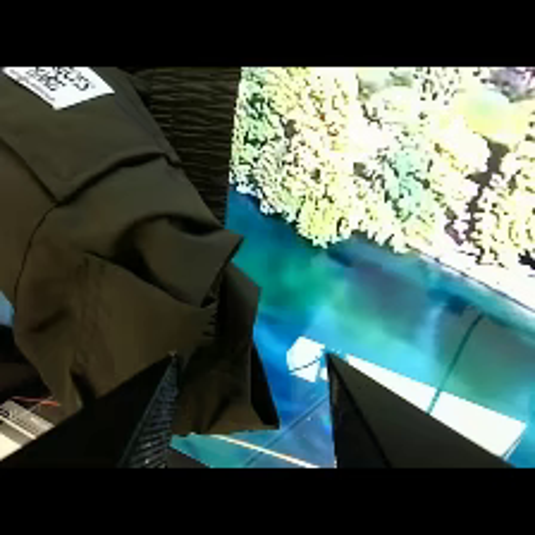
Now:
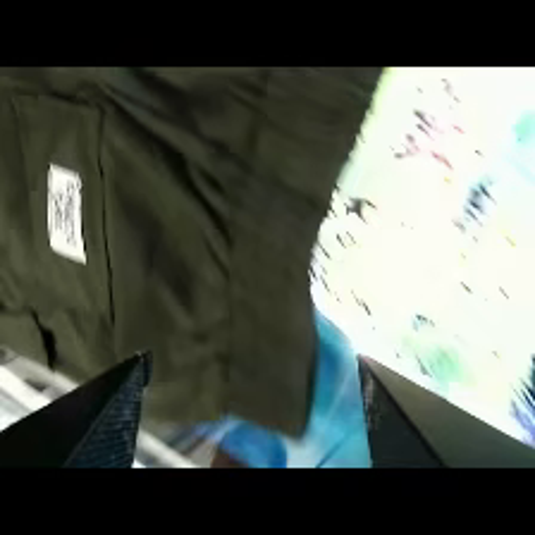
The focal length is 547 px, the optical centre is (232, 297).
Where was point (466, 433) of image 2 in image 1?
on the gripper
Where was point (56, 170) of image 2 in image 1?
hidden
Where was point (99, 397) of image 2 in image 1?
on the gripper
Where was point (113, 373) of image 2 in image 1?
on the gripper
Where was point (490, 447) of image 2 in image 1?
on the gripper
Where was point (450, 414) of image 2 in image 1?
on the gripper
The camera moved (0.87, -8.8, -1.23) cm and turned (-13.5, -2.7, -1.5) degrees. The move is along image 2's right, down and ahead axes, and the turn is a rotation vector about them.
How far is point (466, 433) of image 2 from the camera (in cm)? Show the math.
In image 1: it moves with the camera, so can't triangulate
Estimated depth: about 11.3 cm
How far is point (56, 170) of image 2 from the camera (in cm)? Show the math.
In image 1: hidden, so can't triangulate
Estimated depth: about 32.9 cm
